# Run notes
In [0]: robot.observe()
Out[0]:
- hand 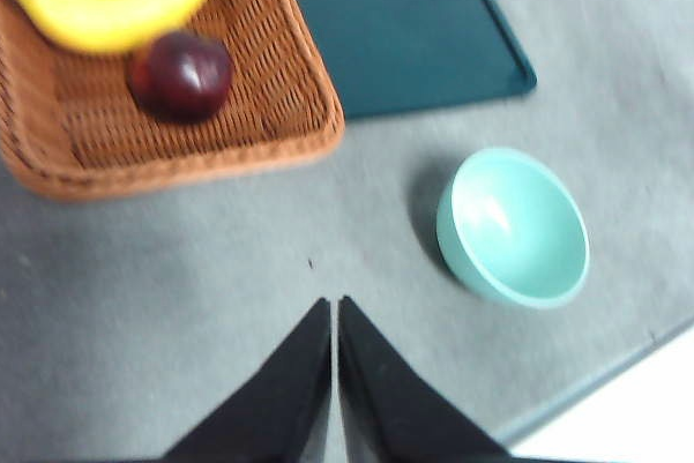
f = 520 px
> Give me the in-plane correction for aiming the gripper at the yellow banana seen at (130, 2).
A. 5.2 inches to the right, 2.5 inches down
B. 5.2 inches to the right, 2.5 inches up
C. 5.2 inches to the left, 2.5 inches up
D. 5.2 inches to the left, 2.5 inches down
C.
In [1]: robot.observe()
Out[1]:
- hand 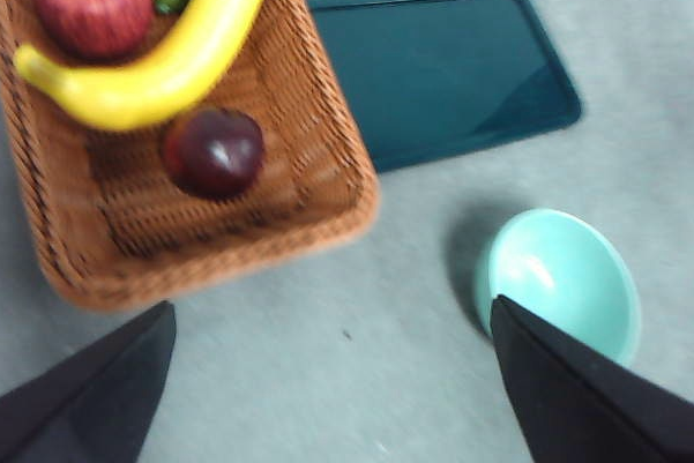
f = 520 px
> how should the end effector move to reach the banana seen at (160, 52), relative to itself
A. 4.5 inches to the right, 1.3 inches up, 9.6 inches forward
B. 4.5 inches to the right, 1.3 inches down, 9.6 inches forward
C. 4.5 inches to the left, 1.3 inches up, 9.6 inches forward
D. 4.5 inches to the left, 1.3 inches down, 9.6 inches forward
C.
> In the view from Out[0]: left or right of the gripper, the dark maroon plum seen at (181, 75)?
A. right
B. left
B.
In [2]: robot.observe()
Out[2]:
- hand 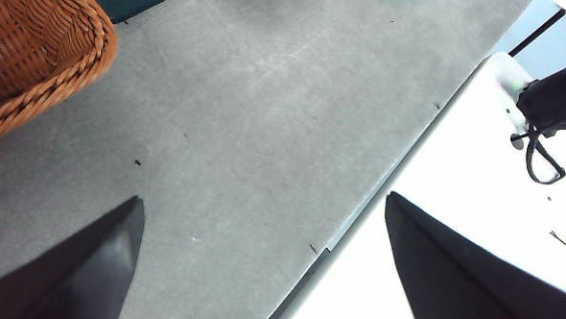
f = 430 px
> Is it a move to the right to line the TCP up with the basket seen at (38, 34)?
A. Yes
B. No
B.
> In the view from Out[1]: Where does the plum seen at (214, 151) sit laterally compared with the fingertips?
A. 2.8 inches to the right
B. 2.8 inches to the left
B.
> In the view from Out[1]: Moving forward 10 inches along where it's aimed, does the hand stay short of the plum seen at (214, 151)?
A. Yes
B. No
B.
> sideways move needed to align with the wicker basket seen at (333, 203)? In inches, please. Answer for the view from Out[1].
0.1 inches to the left
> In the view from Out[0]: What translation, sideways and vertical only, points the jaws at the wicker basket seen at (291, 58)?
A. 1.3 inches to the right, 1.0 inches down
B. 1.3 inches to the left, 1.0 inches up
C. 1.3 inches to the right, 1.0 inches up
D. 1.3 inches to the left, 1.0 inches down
B.
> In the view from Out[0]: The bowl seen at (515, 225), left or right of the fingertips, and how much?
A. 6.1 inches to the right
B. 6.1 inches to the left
A.
